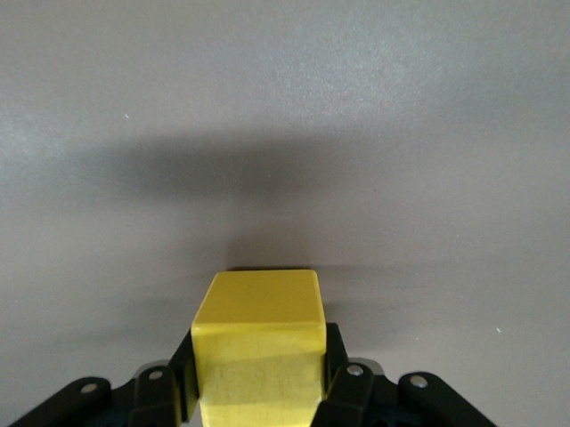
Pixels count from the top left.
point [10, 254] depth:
17.5 cm
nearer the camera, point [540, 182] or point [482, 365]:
point [540, 182]
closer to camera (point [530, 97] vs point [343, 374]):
point [343, 374]
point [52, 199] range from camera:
16.7 cm
